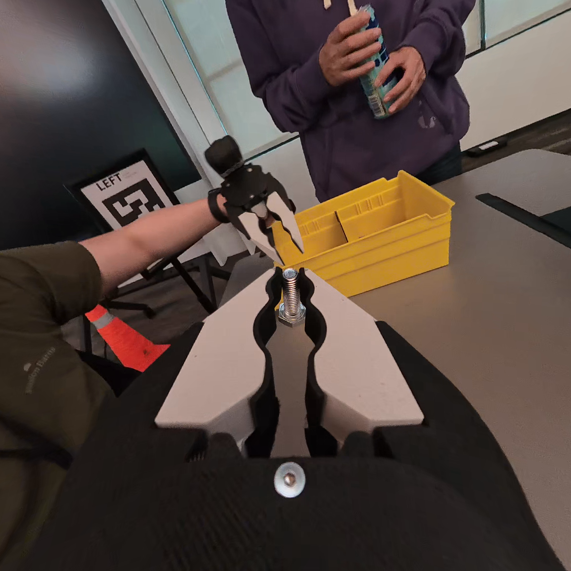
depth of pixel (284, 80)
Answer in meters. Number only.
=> 0.594
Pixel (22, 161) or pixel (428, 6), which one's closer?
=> pixel (428, 6)
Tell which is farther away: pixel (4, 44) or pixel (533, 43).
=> pixel (533, 43)
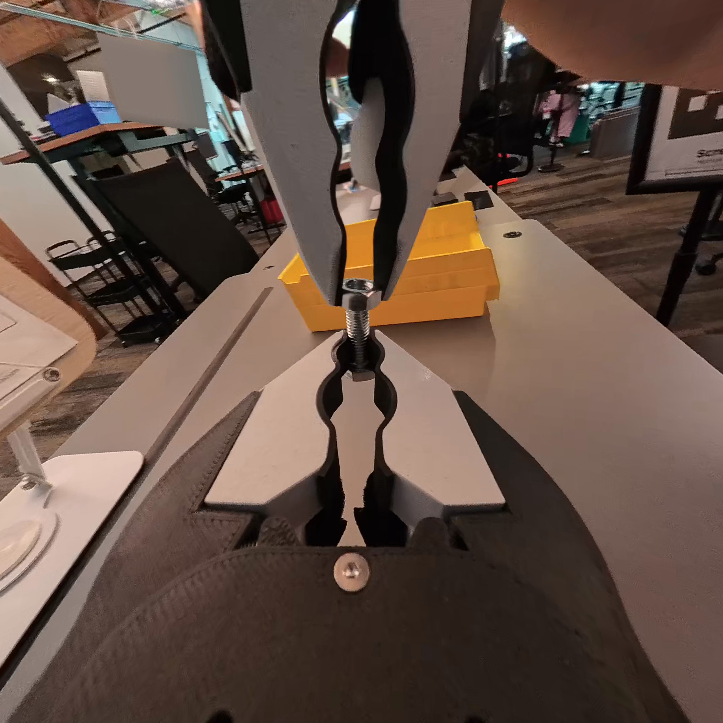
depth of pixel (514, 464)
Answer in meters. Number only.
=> 0.072
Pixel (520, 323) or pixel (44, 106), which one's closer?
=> pixel (520, 323)
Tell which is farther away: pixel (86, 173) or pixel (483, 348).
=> pixel (86, 173)
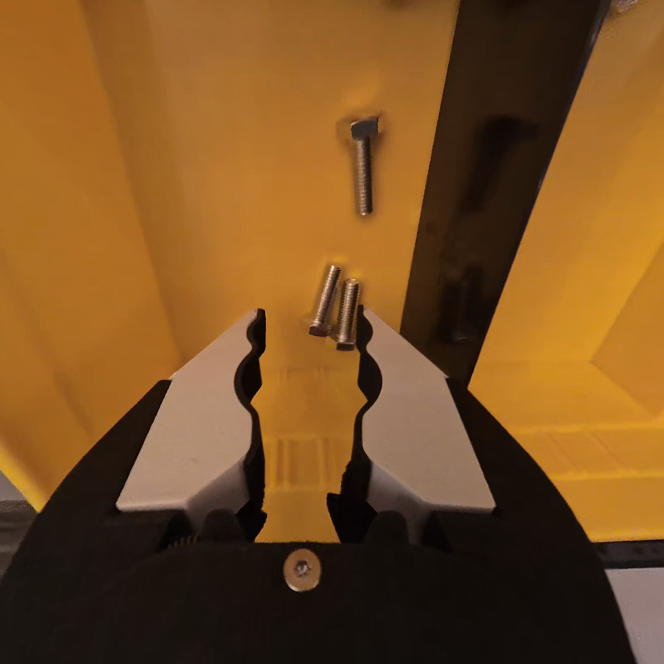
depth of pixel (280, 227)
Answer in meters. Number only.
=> 0.157
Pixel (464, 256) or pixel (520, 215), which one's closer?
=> pixel (520, 215)
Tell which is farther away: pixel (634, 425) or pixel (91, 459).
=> pixel (634, 425)
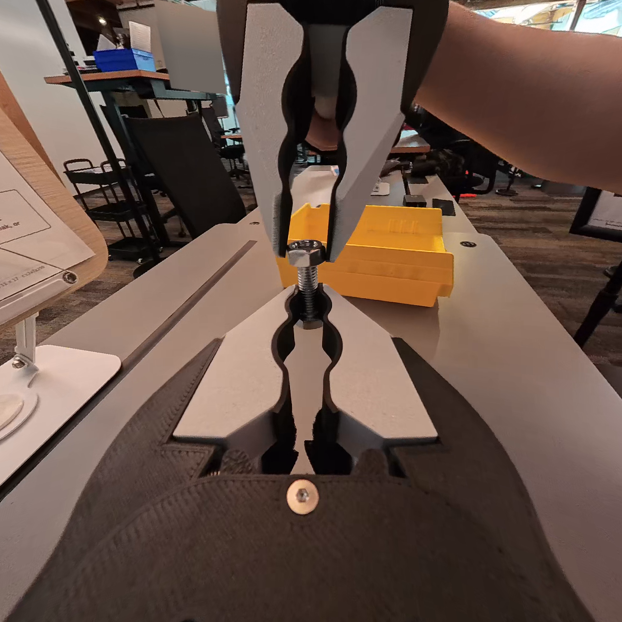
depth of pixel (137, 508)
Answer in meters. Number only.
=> 0.052
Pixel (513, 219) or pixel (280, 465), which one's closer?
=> pixel (280, 465)
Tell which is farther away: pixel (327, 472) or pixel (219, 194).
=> pixel (219, 194)
